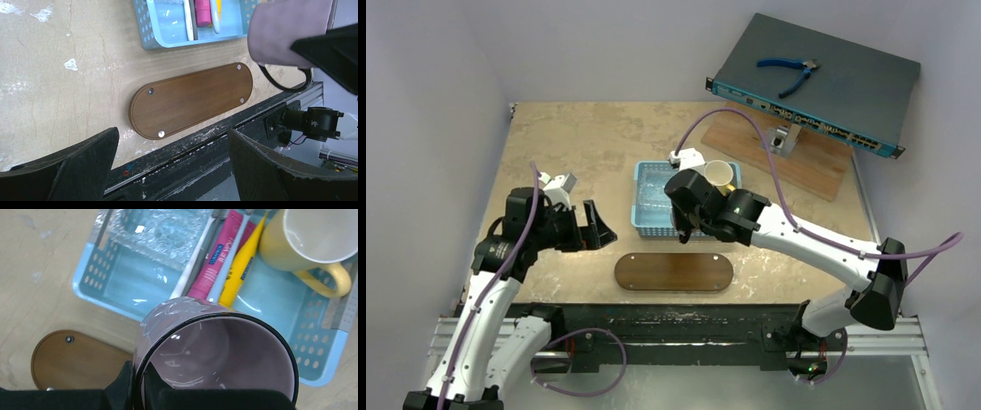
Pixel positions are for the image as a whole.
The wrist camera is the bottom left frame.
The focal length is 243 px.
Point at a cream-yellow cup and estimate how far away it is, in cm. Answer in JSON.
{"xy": [321, 223], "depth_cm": 27.9}
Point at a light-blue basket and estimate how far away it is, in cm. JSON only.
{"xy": [92, 272], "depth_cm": 30.4}
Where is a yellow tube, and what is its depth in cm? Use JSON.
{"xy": [240, 267], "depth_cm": 30.9}
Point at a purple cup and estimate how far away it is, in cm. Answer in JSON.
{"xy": [214, 357], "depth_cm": 18.9}
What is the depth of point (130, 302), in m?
0.36
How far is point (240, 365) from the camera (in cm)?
16.9
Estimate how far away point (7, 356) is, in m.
0.38
